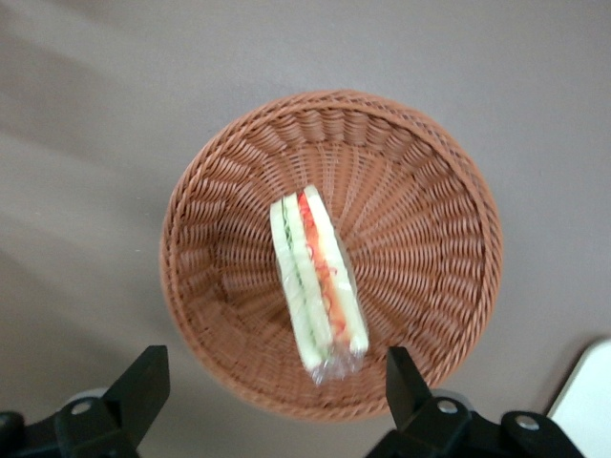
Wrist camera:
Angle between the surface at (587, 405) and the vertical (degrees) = 90
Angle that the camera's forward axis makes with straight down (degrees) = 9
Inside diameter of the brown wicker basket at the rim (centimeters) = 27
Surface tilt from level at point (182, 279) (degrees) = 64
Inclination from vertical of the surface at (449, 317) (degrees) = 27
